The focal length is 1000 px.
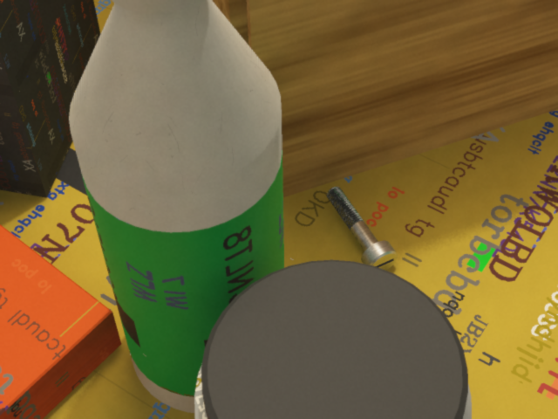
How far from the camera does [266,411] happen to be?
295mm

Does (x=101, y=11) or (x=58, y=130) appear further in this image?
(x=101, y=11)

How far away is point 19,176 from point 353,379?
0.24m

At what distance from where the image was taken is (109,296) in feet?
1.48

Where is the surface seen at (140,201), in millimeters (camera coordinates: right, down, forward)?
(-42, -3, 303)

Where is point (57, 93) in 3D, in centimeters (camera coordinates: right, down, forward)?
(-10.6, -5.5, 47.6)

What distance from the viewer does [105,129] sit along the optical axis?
0.29 metres

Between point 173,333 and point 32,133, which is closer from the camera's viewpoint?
point 173,333

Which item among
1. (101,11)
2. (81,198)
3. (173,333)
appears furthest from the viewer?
(101,11)

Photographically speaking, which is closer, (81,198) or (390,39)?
(390,39)

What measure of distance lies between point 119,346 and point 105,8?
0.726 ft

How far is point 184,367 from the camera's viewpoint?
0.38 metres

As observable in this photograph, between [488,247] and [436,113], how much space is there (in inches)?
2.71

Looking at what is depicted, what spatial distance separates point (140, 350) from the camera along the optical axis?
390 mm

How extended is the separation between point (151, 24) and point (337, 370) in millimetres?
117

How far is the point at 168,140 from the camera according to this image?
11.38 inches

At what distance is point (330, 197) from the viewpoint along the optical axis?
1.548 ft

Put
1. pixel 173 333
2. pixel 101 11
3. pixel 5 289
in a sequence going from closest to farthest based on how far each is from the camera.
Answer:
pixel 173 333
pixel 5 289
pixel 101 11

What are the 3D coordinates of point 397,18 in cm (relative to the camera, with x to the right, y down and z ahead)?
(5.0, -8.0, 41.8)

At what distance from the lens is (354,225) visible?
0.46 meters

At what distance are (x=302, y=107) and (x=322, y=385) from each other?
0.17 meters

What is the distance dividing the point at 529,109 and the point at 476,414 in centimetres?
17.1

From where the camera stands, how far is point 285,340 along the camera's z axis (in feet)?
1.02
